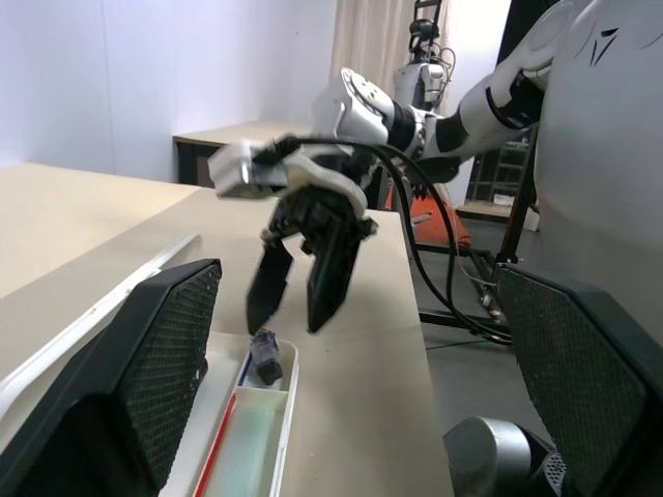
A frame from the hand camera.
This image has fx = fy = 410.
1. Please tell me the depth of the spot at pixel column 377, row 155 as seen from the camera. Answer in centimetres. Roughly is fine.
30cm
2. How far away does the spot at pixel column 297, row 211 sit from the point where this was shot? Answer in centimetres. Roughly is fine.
28cm
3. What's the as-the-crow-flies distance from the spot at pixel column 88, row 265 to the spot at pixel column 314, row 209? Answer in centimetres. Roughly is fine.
35cm
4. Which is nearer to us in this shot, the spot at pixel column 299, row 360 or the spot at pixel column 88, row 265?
the spot at pixel column 299, row 360
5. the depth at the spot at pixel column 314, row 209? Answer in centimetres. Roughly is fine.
28cm
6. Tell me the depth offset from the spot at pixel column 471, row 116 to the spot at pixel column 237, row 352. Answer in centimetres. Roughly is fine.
-9cm
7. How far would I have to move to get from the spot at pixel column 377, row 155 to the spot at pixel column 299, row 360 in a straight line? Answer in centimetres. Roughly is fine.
18cm
